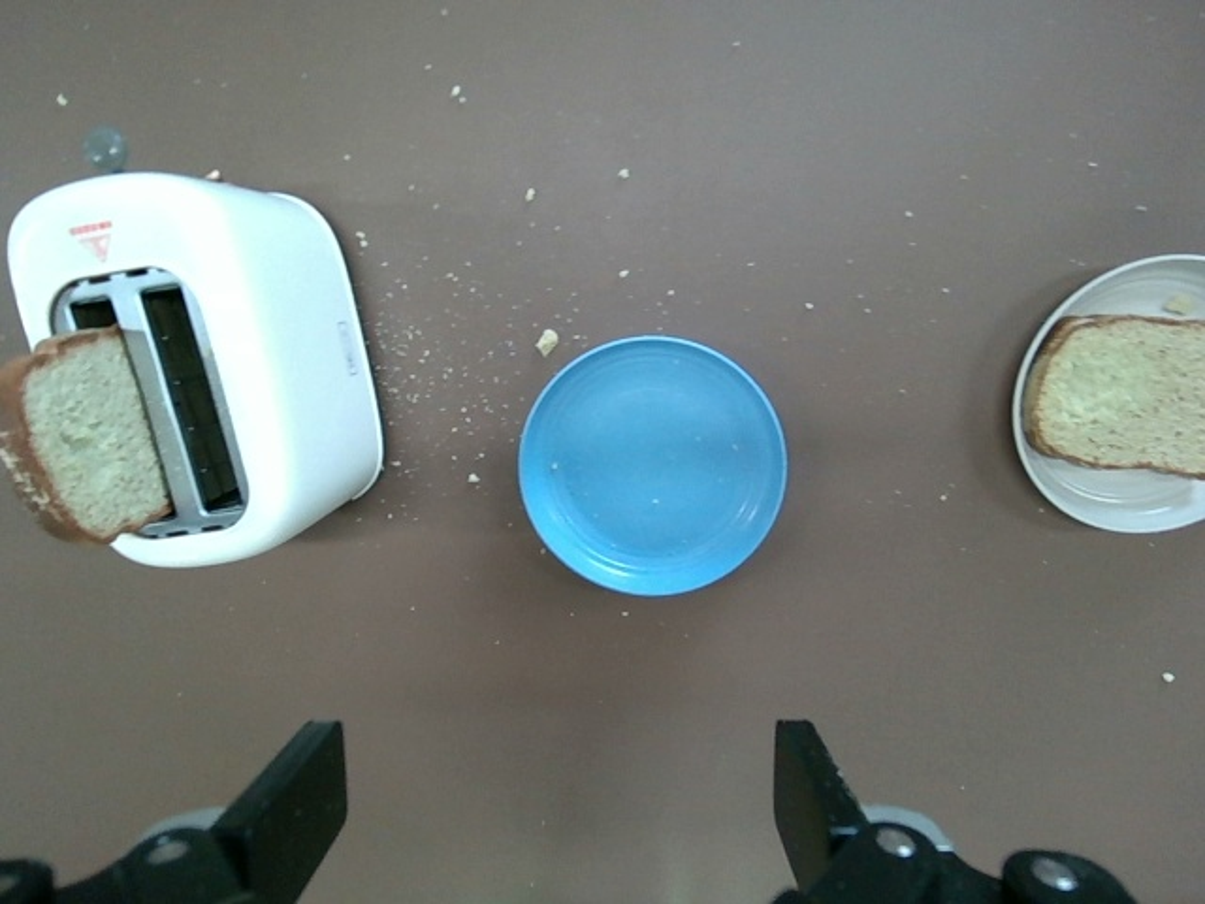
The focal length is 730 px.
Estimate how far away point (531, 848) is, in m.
0.654
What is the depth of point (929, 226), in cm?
51.4
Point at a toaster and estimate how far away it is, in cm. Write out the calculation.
Location: (219, 277)
Edges: (153, 174), (249, 556)
Apparent size = √((249 - 153)² + (556 - 174)²) = 394 px
True size ≈ 21.4 cm
Depth = focal length · true size / apparent size = 730 · 21.4 / 394 = 39.6 cm
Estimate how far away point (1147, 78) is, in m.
0.485
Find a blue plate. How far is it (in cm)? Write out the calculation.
Location: (650, 451)
Edges: (520, 466), (786, 466)
Apparent size = 786 - 520 = 266 px
True size ≈ 19.7 cm
Depth = focal length · true size / apparent size = 730 · 19.7 / 266 = 54.1 cm
